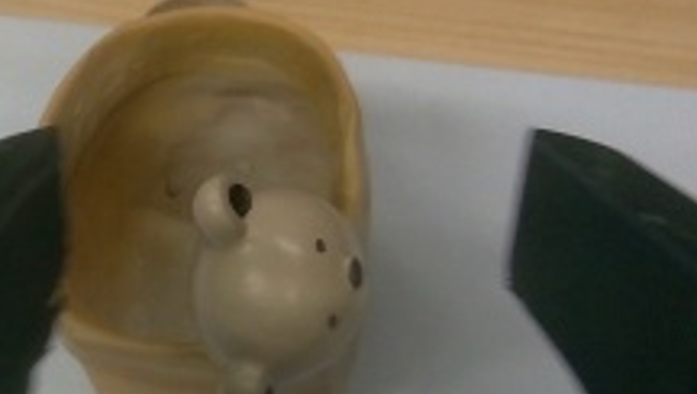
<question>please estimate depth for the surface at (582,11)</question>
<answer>27.9 cm</answer>
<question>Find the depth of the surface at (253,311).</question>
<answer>9.9 cm</answer>
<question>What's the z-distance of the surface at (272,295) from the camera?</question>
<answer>9.2 cm</answer>
